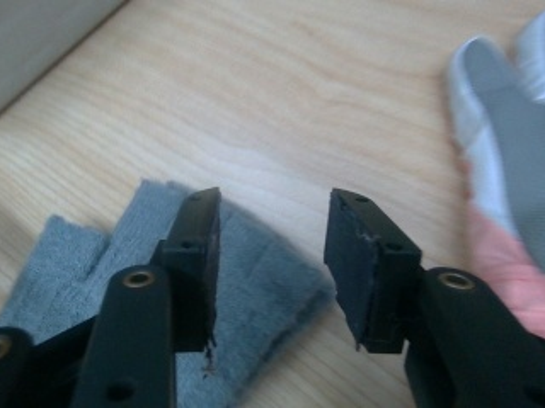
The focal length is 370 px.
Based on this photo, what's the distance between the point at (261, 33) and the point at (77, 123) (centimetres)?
About 12.8 cm
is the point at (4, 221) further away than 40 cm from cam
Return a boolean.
False
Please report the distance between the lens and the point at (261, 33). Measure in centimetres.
About 23.6 cm
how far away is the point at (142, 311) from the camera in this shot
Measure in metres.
About 0.061 m
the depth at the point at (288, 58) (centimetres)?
About 22.2 cm
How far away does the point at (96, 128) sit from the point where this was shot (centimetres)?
About 21.2 cm
